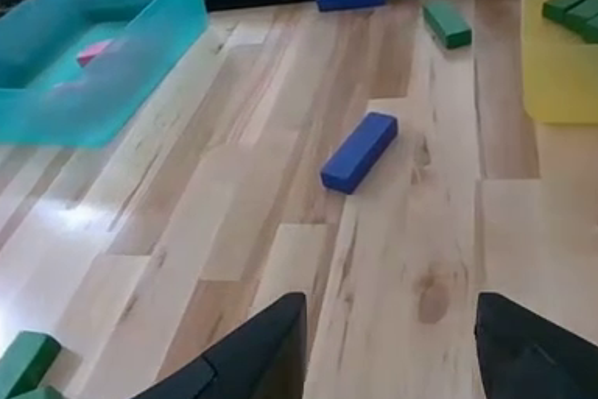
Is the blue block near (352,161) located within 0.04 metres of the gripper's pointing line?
yes
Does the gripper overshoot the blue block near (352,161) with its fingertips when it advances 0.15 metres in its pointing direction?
no
